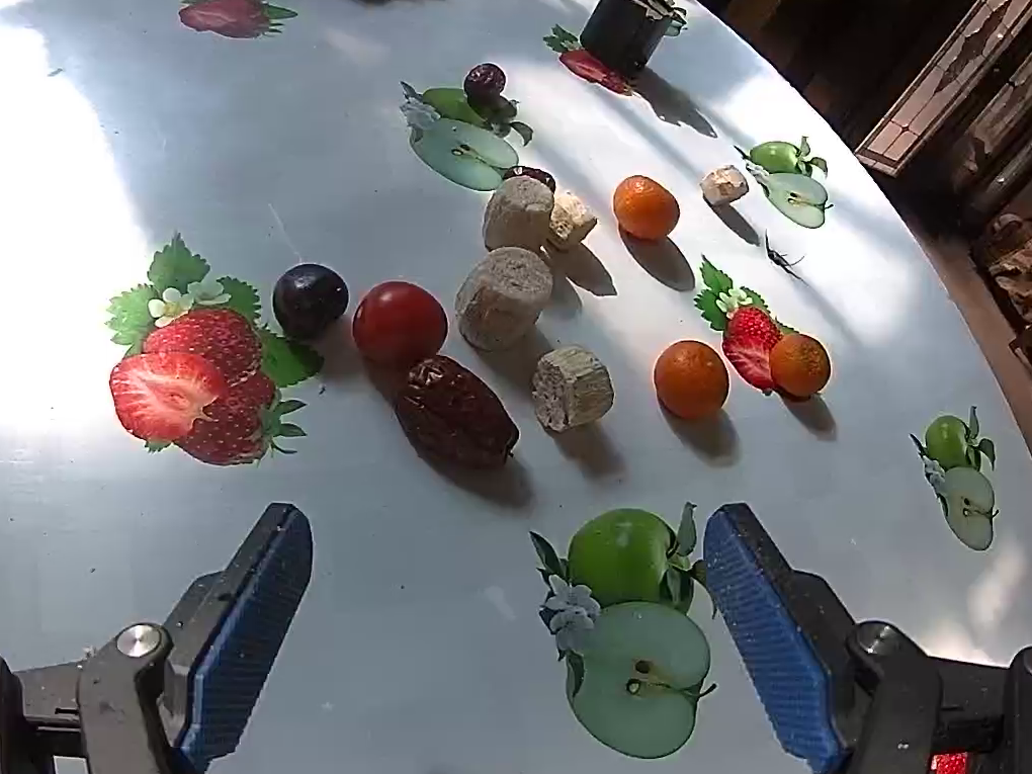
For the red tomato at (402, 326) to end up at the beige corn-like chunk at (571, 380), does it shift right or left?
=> Right.
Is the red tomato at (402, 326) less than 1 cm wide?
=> Nope.
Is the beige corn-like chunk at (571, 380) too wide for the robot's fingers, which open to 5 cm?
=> Nope.
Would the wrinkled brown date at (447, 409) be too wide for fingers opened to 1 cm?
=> Yep.
